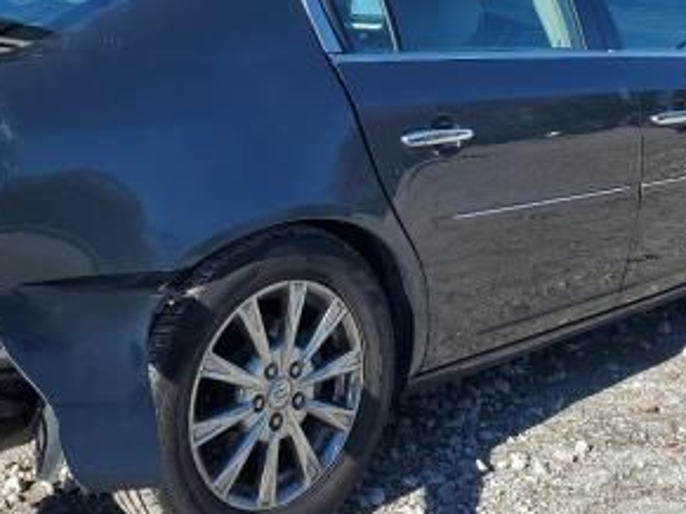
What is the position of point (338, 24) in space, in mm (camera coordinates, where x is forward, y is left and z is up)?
(3187, 13, 609)

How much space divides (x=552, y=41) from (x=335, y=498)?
60.3 inches

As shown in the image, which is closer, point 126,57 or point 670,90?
point 126,57

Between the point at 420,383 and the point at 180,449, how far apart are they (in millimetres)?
871

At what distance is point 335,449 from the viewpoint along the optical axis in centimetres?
322

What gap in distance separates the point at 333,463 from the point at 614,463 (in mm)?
919

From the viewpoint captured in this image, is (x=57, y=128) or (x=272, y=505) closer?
(x=57, y=128)

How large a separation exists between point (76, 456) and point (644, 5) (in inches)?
98.2

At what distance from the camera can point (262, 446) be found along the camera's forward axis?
121 inches

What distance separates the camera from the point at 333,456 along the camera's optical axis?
127 inches

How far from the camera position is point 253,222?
2.88 meters

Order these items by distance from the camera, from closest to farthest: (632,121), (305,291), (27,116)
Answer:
(27,116)
(305,291)
(632,121)

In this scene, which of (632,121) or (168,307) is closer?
(168,307)

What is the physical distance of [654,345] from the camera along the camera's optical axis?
4578 millimetres

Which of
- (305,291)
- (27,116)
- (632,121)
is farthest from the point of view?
(632,121)

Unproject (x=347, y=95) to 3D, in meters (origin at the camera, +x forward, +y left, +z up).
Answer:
(3.11, -0.01, 0.41)

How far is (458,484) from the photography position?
3.51 metres

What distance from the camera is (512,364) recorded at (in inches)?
173

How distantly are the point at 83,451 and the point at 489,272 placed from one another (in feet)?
4.29

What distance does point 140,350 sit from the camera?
2777 mm

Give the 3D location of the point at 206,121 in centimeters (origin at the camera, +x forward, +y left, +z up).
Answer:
(284, 32, 31)

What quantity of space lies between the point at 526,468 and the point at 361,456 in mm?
596

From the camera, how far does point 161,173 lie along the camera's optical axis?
108 inches
